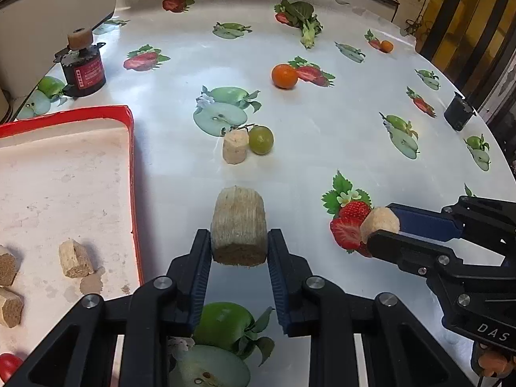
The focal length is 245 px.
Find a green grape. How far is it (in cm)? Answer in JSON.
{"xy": [261, 139], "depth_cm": 23.6}
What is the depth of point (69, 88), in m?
0.255
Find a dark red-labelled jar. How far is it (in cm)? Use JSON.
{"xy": [85, 71], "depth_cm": 25.1}
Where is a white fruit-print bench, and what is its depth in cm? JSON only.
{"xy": [329, 151], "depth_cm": 26.4}
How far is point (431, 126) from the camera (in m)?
0.347
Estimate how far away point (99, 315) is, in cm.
5.9
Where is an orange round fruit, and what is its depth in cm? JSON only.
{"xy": [284, 76], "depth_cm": 30.4}
